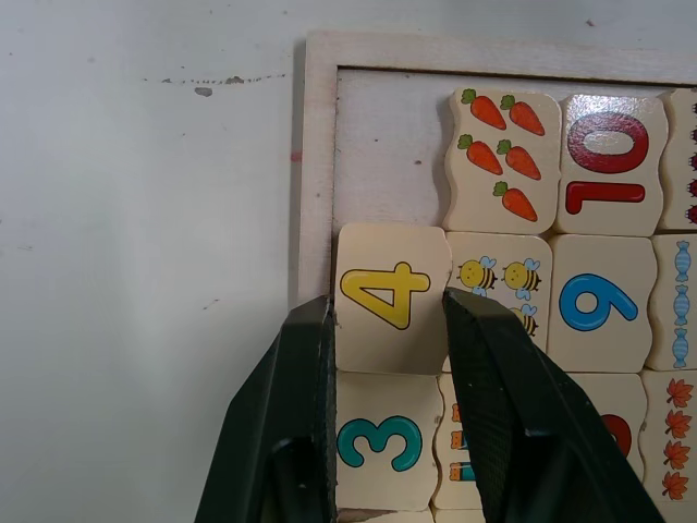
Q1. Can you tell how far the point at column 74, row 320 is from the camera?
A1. around 4.2 in

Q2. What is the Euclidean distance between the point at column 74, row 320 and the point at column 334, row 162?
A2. around 3.0 in

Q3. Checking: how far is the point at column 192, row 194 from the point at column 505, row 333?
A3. around 3.1 in

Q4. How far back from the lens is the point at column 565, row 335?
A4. around 4.3 in

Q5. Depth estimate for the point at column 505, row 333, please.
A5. around 3.0 in

